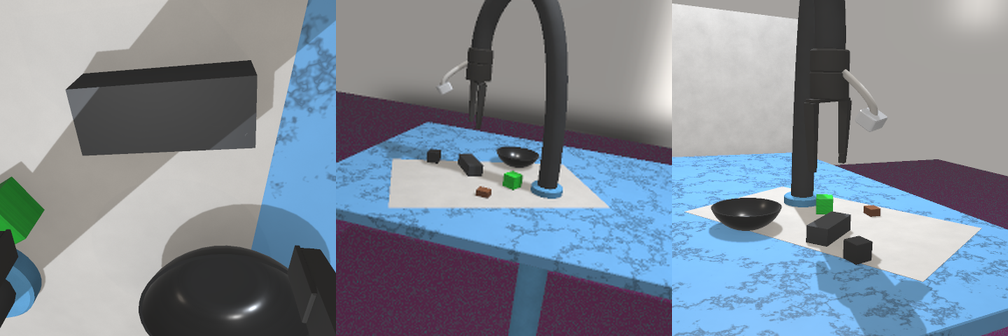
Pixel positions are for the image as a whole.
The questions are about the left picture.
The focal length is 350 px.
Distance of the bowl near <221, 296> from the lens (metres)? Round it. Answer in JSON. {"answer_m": 0.33}
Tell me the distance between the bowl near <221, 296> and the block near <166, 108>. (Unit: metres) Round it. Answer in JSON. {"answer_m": 0.20}
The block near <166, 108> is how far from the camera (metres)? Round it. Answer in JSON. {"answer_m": 0.21}
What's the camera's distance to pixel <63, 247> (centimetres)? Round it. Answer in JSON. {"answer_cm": 32}
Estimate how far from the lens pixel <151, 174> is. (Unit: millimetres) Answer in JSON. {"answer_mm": 270}
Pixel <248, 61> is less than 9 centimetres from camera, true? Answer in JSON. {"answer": false}
